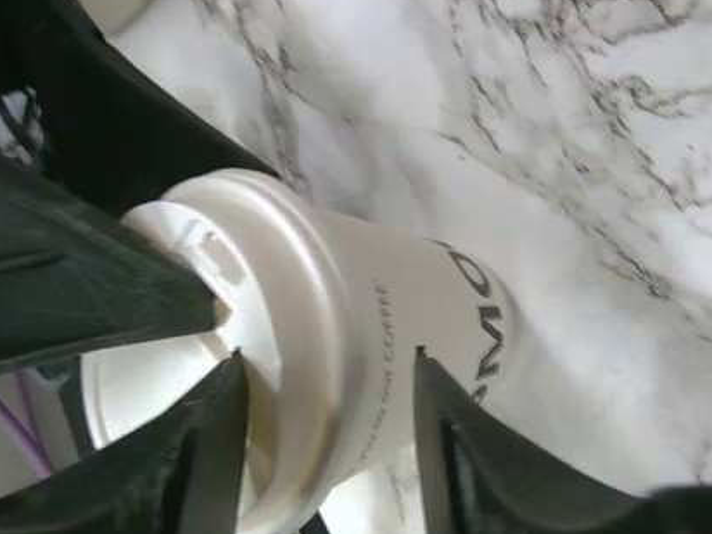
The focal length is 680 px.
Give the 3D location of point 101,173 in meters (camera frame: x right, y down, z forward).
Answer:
(-0.086, -0.031, 0.230)

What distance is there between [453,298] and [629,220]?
62 mm

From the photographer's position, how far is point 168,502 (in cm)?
8.5

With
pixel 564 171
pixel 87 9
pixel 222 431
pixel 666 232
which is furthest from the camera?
pixel 87 9

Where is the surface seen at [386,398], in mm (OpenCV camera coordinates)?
(7, 31, 158)

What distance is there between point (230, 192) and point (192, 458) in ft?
0.243

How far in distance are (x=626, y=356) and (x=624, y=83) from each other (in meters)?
0.086

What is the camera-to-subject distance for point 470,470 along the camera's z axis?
0.085 metres

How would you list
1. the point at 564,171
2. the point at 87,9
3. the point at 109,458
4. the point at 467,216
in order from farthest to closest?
1. the point at 87,9
2. the point at 467,216
3. the point at 564,171
4. the point at 109,458

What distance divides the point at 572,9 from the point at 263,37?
0.148 meters

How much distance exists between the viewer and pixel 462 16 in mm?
250

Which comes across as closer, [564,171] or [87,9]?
[564,171]

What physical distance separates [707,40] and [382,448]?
0.150 m

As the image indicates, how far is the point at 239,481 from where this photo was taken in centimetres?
13.3

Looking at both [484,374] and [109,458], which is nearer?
[109,458]

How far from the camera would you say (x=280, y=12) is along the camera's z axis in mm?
309

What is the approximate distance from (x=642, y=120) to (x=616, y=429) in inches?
3.83

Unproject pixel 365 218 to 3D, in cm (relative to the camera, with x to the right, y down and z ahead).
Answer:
(0.4, -1.9, 27.7)

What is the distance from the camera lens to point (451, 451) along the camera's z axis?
0.094 m

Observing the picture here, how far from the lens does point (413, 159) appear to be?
0.263 meters

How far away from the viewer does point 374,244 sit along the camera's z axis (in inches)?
7.06

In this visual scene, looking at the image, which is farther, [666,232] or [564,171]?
[564,171]

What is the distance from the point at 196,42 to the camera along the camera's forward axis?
347mm
